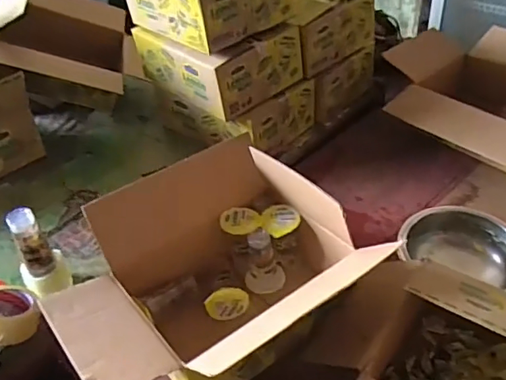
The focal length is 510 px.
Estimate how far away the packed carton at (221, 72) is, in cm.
116.4
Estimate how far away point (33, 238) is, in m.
0.836
